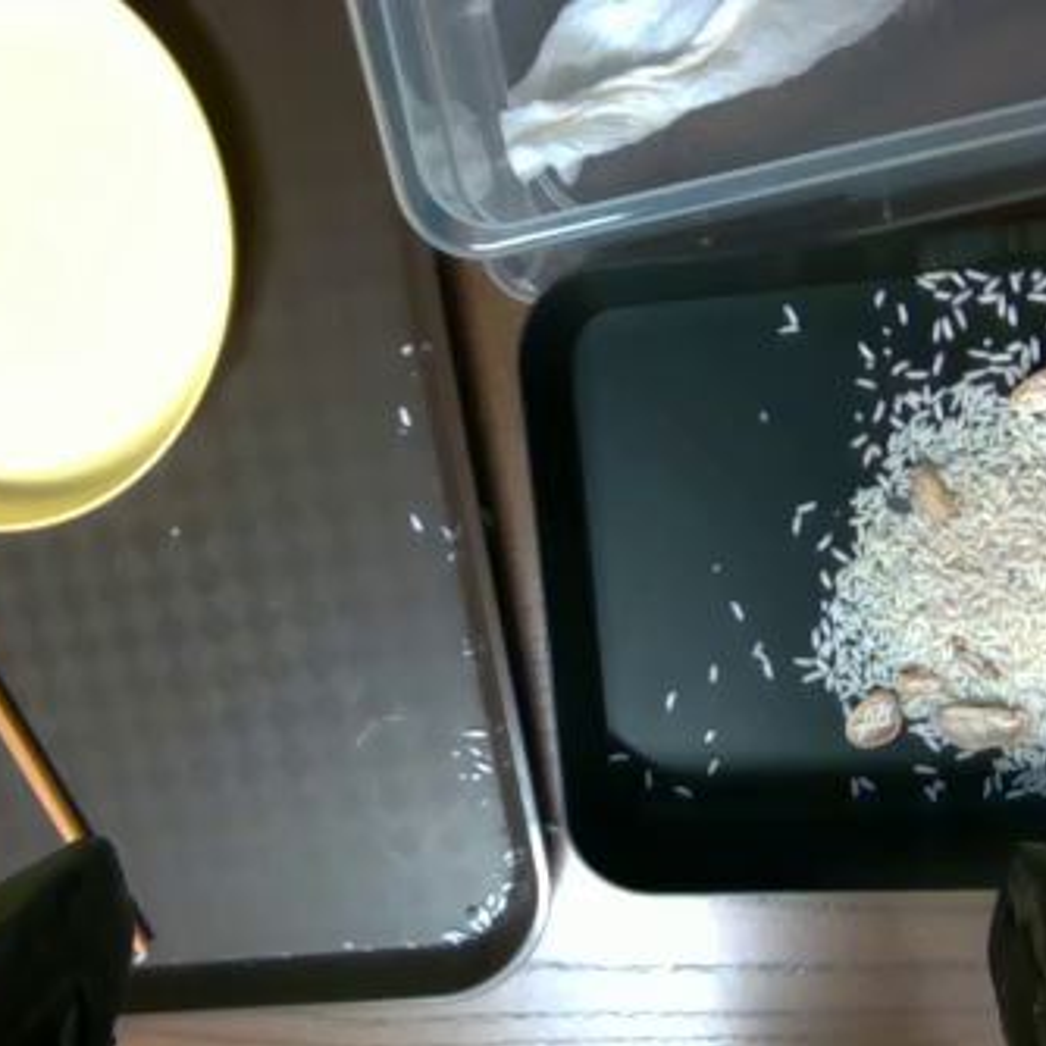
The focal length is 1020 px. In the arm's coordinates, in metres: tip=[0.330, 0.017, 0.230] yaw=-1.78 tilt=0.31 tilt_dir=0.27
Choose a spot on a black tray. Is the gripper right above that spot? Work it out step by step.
Black tray: pixel (671, 480)
Going straight down, the gripper lands at: (663, 556)
Offset right in the image ~ 0.002 m
Offset up in the image ~ 0.025 m
Image right, in the arm's axes = (cos(yaw), sin(yaw)) = (cos(-1.78), sin(-1.78)) = (-0.208, -0.978)
Image up, in the arm's axes = (-sin(yaw), cos(yaw)) = (0.978, -0.208)
Move = offset right * image right + offset up * image up = 0.002 * (-0.208, -0.978) + 0.025 * (0.978, -0.208) = (0.024, -0.007) m
Target = tip + move = (0.330, 0.017) + (0.024, -0.007) = (0.354, 0.010) m
Distance to move = sqrt(0.024**2 + (-0.007)**2) = 0.025 m
Lined up (within 0.02 m)? 0.025 >= 0.02, so no
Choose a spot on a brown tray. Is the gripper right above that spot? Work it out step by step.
Brown tray: pixel (239, 640)
Going straight down, the gripper lands at: (663, 556)
Offset right in the image ~ -0.148 m
Offset up in the image ~ -0.034 m
Image right, in the arm's axes = (cos(yaw), sin(yaw)) = (cos(-1.78), sin(-1.78)) = (-0.208, -0.978)
Image up, in the arm's axes = (-sin(yaw), cos(yaw)) = (0.978, -0.208)
Move = offset right * image right + offset up * image up = -0.148 * (-0.208, -0.978) + (-0.034) * (0.978, -0.208) = (-0.002, 0.152) m
Target = tip + move = (0.330, 0.017) + (-0.002, 0.152) = (0.328, 0.169) m
Distance to move = sqrt((-0.002)**2 + 0.152**2) = 0.152 m
Lined up (within 0.02 m)? 0.152 >= 0.02, so no
